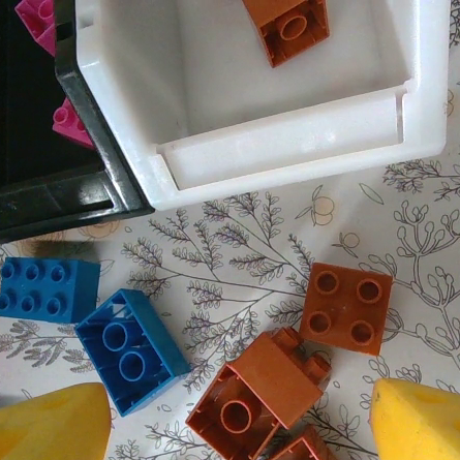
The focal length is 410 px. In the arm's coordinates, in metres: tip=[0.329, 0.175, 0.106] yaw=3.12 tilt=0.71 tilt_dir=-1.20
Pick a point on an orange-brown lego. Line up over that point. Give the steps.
Orange-brown lego: at (346, 305)
Where the gripper would land: (290, 375)
Offset right in the picture ≈ 0.021 m
Offset up in the picture ≈ 0.025 m
Picture right, in the arm's axes = (cos(yaw), sin(yaw)) = (cos(3.12), sin(3.12)) = (-1.000, 0.022)
Picture up, in the arm's axes = (-sin(yaw), cos(yaw)) = (-0.022, -1.000)
Move = offset right × picture right + offset up × picture up = 0.021 × (-1.000, 0.022) + 0.025 × (-0.022, -1.000) = (-0.022, -0.025) m
New position = tip + move = (0.329, 0.175) + (-0.022, -0.025) = (0.307, 0.150) m
Distance to move = √((-0.022)² + (-0.025)²) = 0.033 m
Already lined up (within 0.02 m)? 0.033 ≥ 0.02, so no
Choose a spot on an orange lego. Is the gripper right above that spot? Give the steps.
Orange lego: at (264, 390)
Where the gripper would land: (290, 375)
Offset right in the picture ≈ -0.010 m
Offset up in the picture ≈ -0.005 m
Picture right, in the arm's axes = (cos(yaw), sin(yaw)) = (cos(3.12), sin(3.12)) = (-1.000, 0.022)
Picture up, in the arm's axes = (-sin(yaw), cos(yaw)) = (-0.022, -1.000)
Move = offset right × picture right + offset up × picture up = -0.010 × (-1.000, 0.022) + (-0.005) × (-0.022, -1.000) = (0.010, 0.005) m
New position = tip + move = (0.329, 0.175) + (0.010, 0.005) = (0.339, 0.180) m
Distance to move = √(0.010² + 0.005²) = 0.011 m
Lined up (within 0.02 m)? 0.011 < 0.02, so yes
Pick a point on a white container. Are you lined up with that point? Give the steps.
White container: at (172, 92)
Where the gripper would land: (290, 375)
Offset right in the picture ≈ -0.052 m
Offset up in the picture ≈ 0.131 m
Picture right, in the arm's axes = (cos(yaw), sin(yaw)) = (cos(3.12), sin(3.12)) = (-1.000, 0.022)
Picture up, in the arm's axes = (-sin(yaw), cos(yaw)) = (-0.022, -1.000)
Move = offset right × picture right + offset up × picture up = -0.052 × (-1.000, 0.022) + 0.131 × (-0.022, -1.000) = (0.049, -0.132) m
New position = tip + move = (0.329, 0.175) + (0.049, -0.132) = (0.378, 0.043) m
Distance to move = √(0.049² + (-0.132)²) = 0.141 m
Lined up (within 0.02 m)? 0.141 ≥ 0.02, so no
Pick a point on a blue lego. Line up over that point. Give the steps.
Blue lego: at (52, 289)
Where the gripper would land: (290, 375)
Offset right in the picture ≈ -0.121 m
Offset up in the picture ≈ 0.038 m
Picture right, in the arm's axes = (cos(yaw), sin(yaw)) = (cos(3.12), sin(3.12)) = (-1.000, 0.022)
Picture up, in the arm's axes = (-sin(yaw), cos(yaw)) = (-0.022, -1.000)
Move = offset right × picture right + offset up × picture up = -0.121 × (-1.000, 0.022) + 0.038 × (-0.022, -1.000) = (0.120, -0.041) m
New position = tip + move = (0.329, 0.175) + (0.120, -0.041) = (0.449, 0.134) m
Distance to move = √(0.120² + (-0.041)²) = 0.127 m
Already lined up (within 0.02 m)? 0.127 ≥ 0.02, so no
